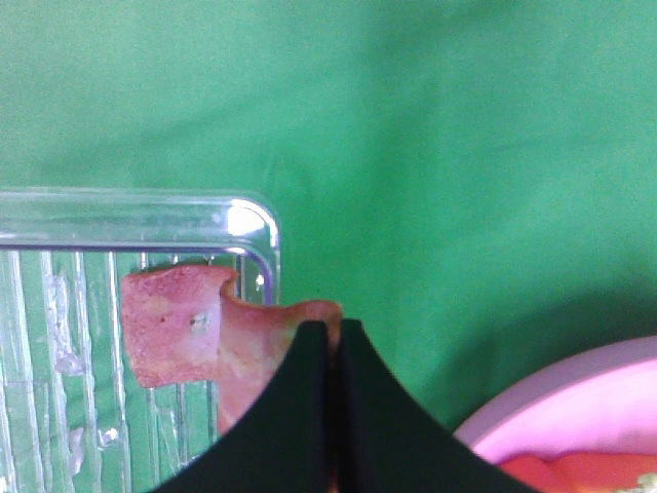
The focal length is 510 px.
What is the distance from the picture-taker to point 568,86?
0.166m

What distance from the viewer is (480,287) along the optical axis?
179 mm

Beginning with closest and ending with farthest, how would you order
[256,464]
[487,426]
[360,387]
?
1. [256,464]
2. [360,387]
3. [487,426]

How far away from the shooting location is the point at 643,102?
0.167 m

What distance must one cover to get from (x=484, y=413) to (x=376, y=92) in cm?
10.9

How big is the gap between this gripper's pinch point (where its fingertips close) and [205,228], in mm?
43

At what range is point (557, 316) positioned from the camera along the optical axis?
18.1cm

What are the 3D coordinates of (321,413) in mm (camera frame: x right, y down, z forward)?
(-1, 30, 81)

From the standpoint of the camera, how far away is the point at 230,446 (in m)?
0.070

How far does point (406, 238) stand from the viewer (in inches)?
6.91

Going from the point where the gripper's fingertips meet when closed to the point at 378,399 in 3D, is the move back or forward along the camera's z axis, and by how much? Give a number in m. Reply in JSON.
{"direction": "back", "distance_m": 0.038}

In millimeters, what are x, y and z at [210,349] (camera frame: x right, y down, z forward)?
(-41, 44, 179)

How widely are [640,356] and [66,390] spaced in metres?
0.192

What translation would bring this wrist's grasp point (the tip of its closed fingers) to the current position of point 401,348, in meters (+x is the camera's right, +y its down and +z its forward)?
(0.027, 0.013, 0.063)

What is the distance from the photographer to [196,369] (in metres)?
0.181

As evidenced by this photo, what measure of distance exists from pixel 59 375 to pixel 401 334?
12.5 cm

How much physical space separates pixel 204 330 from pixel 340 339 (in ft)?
0.284

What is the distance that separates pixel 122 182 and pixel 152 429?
0.092 metres

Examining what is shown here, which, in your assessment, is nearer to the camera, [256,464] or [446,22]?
[256,464]

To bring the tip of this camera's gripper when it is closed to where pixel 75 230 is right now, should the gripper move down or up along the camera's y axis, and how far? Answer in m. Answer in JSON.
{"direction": "up", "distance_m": 0.030}

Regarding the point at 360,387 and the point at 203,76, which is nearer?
the point at 360,387

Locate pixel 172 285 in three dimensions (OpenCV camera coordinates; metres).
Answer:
(-0.053, 0.021, 0.174)

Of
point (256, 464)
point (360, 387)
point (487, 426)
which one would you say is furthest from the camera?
point (487, 426)

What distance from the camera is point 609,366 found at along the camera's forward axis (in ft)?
0.496

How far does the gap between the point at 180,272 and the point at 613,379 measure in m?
0.139

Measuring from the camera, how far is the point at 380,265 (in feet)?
0.582
